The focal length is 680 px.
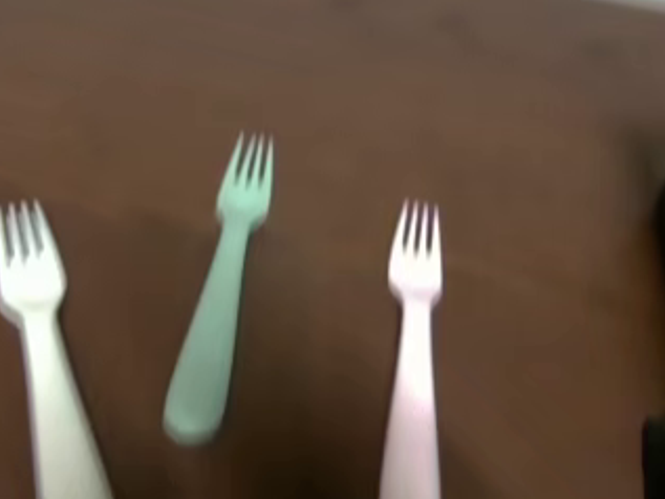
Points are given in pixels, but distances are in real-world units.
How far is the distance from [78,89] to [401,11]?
0.246m

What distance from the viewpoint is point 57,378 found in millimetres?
262

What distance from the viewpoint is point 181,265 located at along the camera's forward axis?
1.022 ft

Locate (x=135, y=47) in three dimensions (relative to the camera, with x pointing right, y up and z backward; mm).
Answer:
(-124, 127, -418)

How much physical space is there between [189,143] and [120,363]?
0.454 feet

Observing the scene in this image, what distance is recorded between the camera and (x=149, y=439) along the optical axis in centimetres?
25.7

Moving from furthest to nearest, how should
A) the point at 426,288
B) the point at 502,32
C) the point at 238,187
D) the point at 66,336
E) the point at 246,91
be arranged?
the point at 502,32 > the point at 246,91 > the point at 238,187 > the point at 426,288 > the point at 66,336

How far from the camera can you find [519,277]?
0.340 metres

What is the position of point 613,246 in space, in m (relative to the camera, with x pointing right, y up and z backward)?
(0.150, 0.002, -0.366)

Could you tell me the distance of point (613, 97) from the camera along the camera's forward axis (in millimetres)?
467

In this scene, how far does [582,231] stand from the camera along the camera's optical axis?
370mm

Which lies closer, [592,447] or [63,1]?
[592,447]

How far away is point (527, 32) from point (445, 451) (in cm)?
35.3

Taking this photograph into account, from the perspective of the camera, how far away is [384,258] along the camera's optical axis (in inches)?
13.16

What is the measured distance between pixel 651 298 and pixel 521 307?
0.071m

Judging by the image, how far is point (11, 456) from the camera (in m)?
0.244

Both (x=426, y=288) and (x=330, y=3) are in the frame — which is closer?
(x=426, y=288)

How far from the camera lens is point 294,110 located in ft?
1.315

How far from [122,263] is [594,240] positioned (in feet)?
0.797

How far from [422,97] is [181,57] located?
6.07 inches

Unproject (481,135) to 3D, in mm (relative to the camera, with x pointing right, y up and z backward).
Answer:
(91, 70, -413)

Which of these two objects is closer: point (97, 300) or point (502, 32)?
point (97, 300)

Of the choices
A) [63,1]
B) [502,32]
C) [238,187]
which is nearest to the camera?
[238,187]
